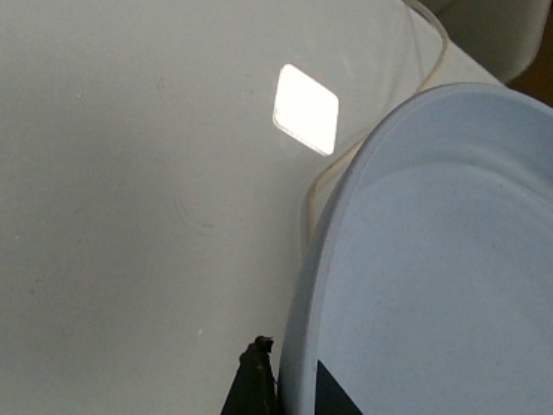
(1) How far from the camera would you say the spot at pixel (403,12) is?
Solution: 0.704 m.
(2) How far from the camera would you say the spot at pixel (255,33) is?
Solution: 0.517 m.
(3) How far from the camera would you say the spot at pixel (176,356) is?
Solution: 0.355 m.
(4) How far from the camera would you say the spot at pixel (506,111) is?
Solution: 0.171 m.
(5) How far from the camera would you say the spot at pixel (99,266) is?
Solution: 0.340 m.
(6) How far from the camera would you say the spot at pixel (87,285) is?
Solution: 0.331 m.
